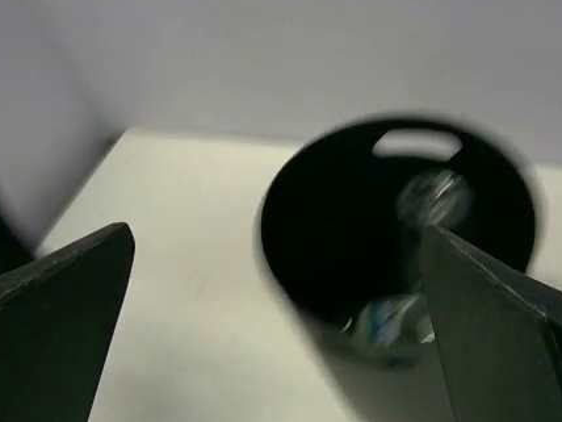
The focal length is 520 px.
Query: What depth does the camera see point (377,296) at?
(A) 255 millimetres
(B) 130 millimetres
(C) 501 millimetres
Result: C
Query: Does point (406,329) appear deeper in the image than point (268,107)?
(A) Yes
(B) No
Result: B
Query: Say how far point (451,317) is from point (406,329).
(A) 313 millimetres
(B) 564 millimetres
Result: A
